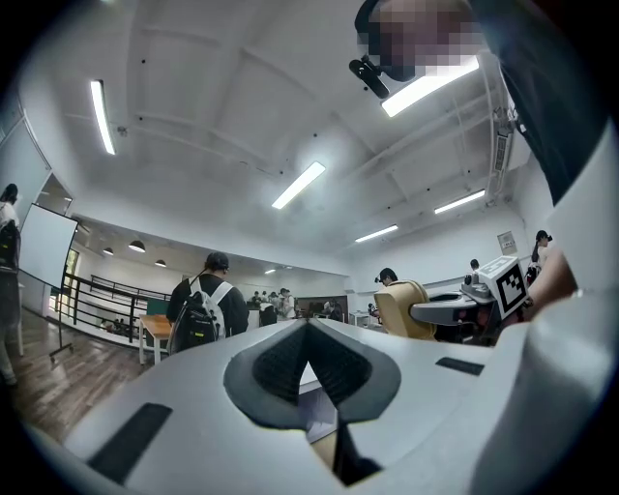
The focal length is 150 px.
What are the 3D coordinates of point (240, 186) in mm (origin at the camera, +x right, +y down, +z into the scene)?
(-1597, -1485, 3172)

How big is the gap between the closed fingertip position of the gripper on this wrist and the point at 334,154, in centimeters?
303.4

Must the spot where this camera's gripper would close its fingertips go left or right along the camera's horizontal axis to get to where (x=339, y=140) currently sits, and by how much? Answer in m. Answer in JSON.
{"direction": "right", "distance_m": 0.569}

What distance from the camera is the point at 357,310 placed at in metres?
5.582

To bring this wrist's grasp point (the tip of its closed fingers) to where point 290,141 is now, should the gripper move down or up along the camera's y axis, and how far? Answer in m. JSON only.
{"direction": "up", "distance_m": 1.957}

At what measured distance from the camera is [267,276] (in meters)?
7.468

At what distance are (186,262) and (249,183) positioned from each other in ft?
17.154

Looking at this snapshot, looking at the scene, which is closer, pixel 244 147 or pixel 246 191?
pixel 244 147

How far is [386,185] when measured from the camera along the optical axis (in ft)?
9.947

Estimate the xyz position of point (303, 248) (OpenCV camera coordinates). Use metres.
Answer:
(-0.129, 0.028, 4.625)

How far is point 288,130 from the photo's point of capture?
2.074 m

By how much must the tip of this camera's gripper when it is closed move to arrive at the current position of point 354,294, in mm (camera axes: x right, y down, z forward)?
(1973, 1897, 5731)

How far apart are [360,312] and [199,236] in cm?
559.1

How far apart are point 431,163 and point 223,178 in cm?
459.3

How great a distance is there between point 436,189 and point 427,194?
0.277m

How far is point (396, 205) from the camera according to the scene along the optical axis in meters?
3.616

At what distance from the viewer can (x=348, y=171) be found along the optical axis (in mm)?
2817

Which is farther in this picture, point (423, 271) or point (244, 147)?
point (423, 271)

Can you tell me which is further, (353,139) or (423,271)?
(423,271)

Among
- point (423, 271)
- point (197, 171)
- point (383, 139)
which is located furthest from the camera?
point (423, 271)

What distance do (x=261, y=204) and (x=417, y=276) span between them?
5296mm

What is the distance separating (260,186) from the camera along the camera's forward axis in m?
3.219

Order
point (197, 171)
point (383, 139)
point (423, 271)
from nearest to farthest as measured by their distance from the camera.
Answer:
point (383, 139), point (197, 171), point (423, 271)

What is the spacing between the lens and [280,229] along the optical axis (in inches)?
164.50

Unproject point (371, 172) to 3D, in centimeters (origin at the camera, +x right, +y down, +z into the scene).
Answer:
(132.8, -155.7, 267.6)

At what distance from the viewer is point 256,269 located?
7408 millimetres

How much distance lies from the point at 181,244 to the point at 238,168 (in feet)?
6.514
